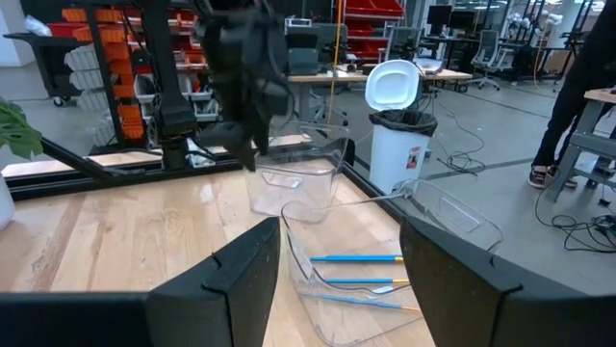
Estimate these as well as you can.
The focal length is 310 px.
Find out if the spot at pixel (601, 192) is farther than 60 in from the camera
Yes
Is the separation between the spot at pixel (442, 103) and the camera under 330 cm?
No
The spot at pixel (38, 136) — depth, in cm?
52.0
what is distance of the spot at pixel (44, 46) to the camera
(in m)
3.350
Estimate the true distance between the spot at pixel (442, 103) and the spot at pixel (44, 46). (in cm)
519.8
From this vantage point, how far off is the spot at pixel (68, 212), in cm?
56.7
